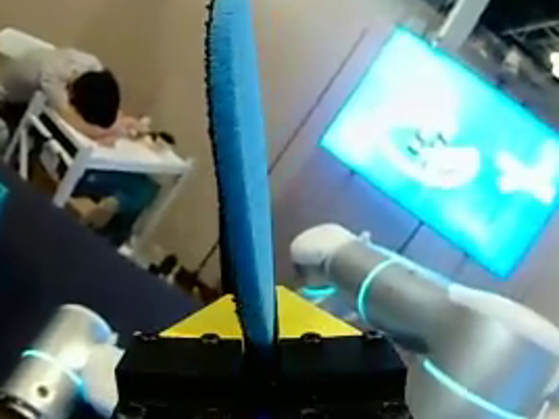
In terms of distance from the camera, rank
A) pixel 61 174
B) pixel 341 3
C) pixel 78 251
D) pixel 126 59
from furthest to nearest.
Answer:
pixel 126 59 → pixel 341 3 → pixel 61 174 → pixel 78 251

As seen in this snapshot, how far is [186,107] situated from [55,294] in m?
1.744

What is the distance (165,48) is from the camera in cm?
233.1

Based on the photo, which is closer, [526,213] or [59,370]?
[59,370]

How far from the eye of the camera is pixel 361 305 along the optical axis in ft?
1.804

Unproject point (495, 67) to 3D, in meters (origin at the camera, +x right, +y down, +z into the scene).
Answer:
(4.112, -2.492, 7.295)

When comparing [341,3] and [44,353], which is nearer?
[44,353]

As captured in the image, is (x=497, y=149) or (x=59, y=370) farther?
(x=497, y=149)

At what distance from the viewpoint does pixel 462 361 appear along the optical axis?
356 millimetres

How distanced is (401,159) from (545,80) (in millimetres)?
7386

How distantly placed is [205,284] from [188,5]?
1601mm

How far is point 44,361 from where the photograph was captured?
0.482 metres

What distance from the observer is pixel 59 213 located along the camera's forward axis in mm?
1017

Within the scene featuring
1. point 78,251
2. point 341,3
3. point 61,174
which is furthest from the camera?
point 341,3

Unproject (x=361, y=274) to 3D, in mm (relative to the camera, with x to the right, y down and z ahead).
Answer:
(107, 87, 573)

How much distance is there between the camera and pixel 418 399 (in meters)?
0.374

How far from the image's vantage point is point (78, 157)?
1.521 meters

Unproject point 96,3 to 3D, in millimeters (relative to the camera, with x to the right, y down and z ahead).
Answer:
(-1152, -1251, 2365)

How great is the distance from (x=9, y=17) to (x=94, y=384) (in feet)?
7.764

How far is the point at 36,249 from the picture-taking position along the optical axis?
0.852 meters

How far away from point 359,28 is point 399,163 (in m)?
0.784

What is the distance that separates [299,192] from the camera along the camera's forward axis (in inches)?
90.93

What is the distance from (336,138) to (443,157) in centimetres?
47.8
